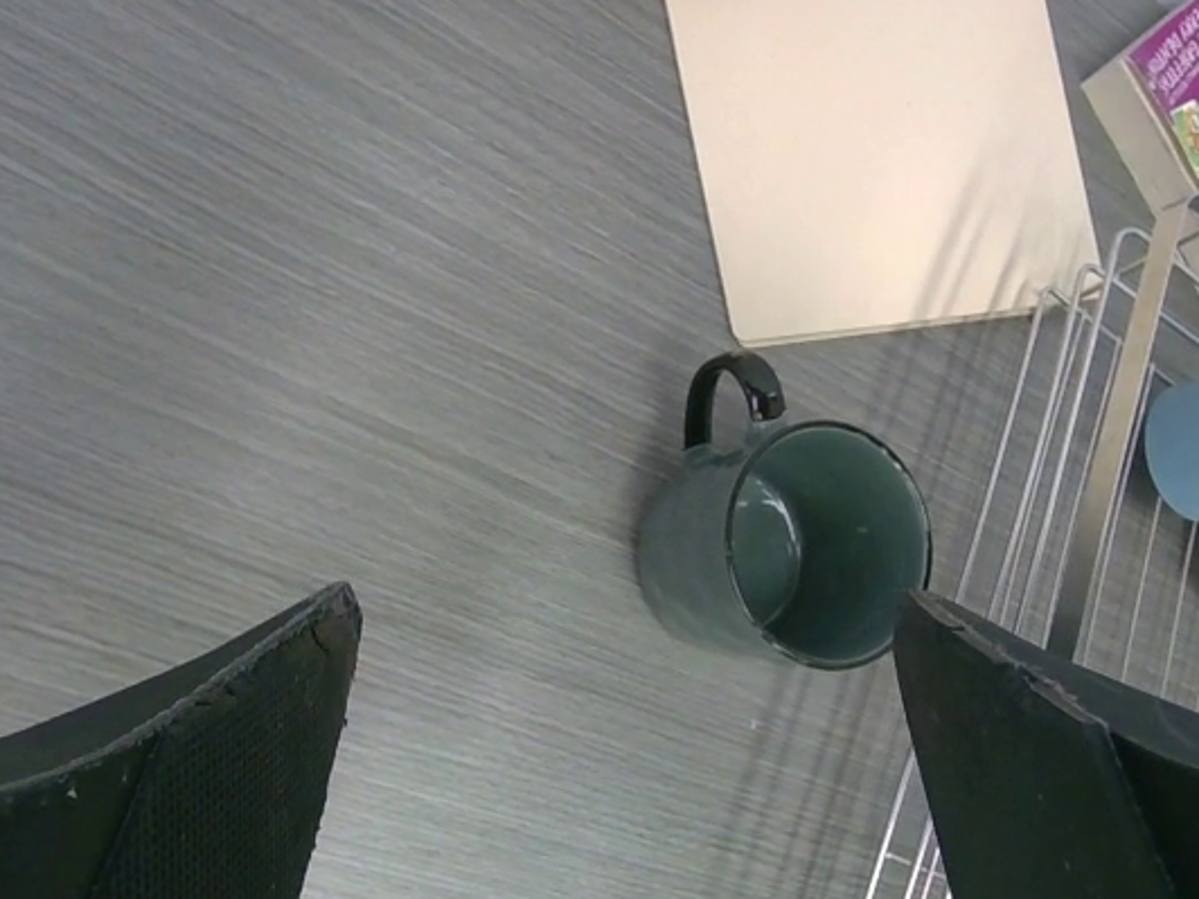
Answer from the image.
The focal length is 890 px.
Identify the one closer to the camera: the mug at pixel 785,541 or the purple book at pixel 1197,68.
The mug.
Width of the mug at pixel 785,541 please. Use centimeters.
10.3 centimeters.
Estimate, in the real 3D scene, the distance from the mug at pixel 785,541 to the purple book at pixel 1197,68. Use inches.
16.5 inches.
